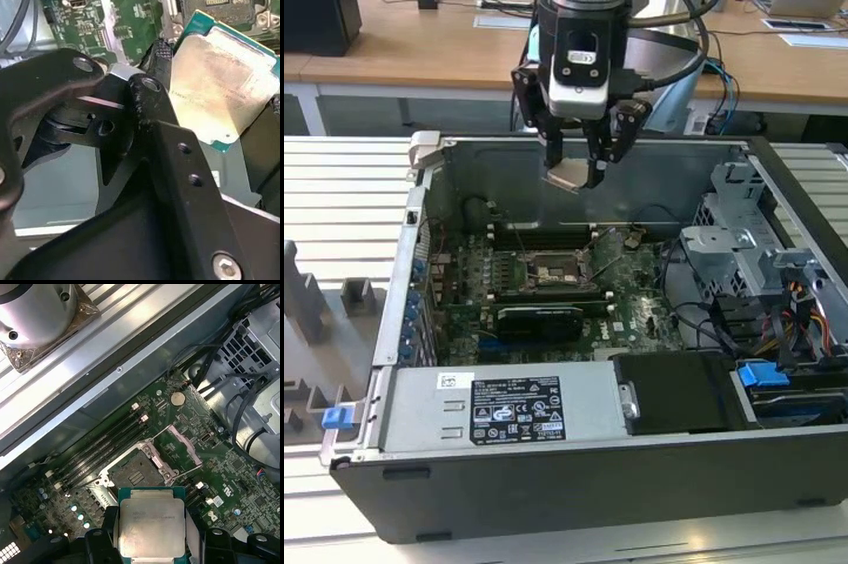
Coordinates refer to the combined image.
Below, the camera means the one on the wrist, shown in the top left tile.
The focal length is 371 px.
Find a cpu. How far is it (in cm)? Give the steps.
Location: (218, 89)
Opposite edges: (172, 58), (261, 110)
Span in pixels = sqrt((261 - 172)^2 + (110 - 58)^2) = 103 px
Actual span: about 4.2 cm
Distance from the camera = focal length * actual span / span in pixels = 371 * 4.2 / 103 = 15.1 cm
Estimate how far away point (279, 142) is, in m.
0.130
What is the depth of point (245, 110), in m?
0.149
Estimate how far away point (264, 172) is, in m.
0.130
